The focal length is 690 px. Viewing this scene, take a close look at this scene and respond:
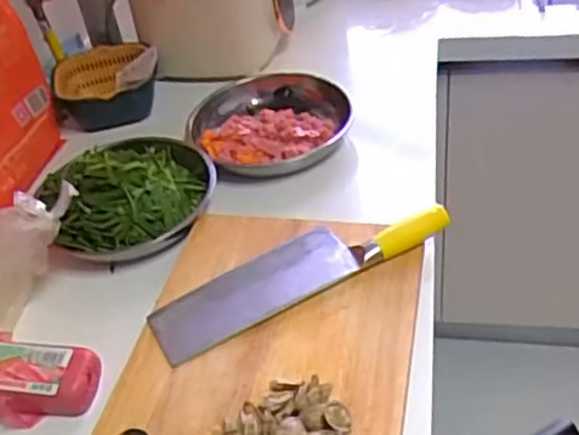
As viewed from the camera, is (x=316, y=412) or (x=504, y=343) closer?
(x=316, y=412)

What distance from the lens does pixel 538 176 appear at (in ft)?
3.915

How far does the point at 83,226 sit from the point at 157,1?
42.1 centimetres

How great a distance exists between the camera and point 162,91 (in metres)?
1.081

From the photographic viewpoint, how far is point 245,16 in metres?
1.076

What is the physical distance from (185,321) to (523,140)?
0.734 meters

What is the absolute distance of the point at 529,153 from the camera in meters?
1.159

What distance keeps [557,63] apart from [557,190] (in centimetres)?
22.5

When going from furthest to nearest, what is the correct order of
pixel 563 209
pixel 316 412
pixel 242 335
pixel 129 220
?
1. pixel 563 209
2. pixel 129 220
3. pixel 242 335
4. pixel 316 412

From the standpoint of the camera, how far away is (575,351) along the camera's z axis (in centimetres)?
169.7

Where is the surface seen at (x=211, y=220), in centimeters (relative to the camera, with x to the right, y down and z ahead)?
(-8.8, 0.3, 77.5)

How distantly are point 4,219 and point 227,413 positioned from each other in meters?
0.279

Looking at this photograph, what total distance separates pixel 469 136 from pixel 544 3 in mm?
314

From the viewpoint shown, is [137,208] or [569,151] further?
[569,151]

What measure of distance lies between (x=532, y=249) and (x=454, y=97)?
374mm

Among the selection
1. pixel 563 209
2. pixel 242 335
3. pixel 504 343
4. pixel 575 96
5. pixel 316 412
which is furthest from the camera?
pixel 504 343

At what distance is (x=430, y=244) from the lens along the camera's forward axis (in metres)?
0.710

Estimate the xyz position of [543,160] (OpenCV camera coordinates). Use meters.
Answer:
(0.434, -0.097, 1.169)

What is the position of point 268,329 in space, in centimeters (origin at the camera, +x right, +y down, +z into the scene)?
(-2.0, 10.6, 65.1)

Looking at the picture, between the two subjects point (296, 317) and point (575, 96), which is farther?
point (575, 96)

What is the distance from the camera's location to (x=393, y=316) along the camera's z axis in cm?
63.7

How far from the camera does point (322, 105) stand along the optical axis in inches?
36.73

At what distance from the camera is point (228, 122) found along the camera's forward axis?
0.923m
